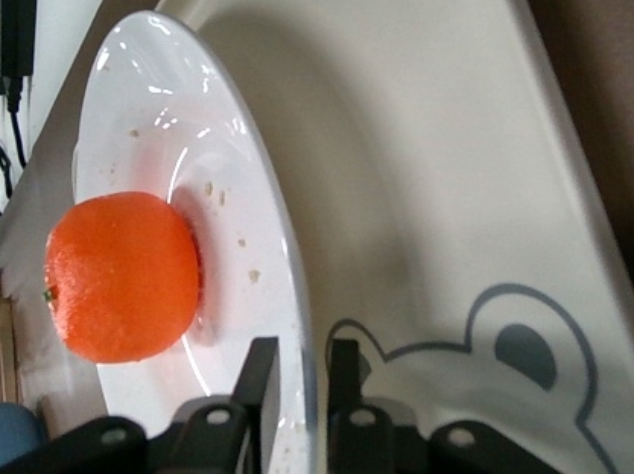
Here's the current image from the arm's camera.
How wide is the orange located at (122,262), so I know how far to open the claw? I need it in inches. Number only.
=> 2.5
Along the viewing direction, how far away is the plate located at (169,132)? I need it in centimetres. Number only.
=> 25.1
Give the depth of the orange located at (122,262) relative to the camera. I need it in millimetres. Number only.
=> 241
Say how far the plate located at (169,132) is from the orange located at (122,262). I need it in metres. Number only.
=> 0.057
